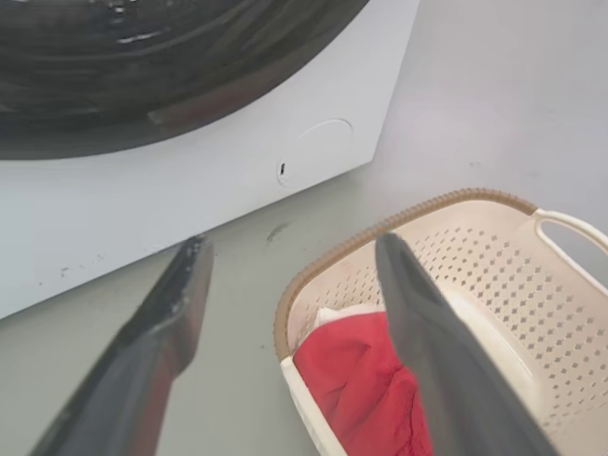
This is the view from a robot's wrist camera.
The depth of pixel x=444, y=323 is 0.07 meters.
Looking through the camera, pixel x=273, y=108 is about 0.45 meters away.
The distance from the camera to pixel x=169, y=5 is 0.29 meters.
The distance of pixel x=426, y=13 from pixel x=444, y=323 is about 1.09 meters.
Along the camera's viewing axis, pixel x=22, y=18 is 0.26 meters out.
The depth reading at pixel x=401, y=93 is 0.79 meters.
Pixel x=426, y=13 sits 0.98 meters from the camera.
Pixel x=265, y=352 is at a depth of 0.49 meters.
